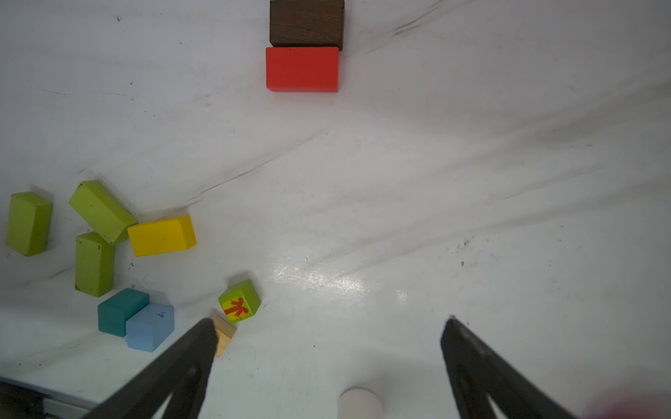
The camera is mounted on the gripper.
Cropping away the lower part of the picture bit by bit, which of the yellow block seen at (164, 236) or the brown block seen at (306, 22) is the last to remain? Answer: the brown block
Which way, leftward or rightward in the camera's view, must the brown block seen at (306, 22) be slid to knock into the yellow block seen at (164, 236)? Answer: leftward
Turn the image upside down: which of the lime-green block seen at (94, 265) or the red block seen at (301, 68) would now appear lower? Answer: the red block
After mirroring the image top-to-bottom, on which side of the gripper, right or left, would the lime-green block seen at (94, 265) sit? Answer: left
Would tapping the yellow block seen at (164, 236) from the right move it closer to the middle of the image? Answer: no
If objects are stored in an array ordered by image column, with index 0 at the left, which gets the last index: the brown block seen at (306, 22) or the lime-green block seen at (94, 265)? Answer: the brown block
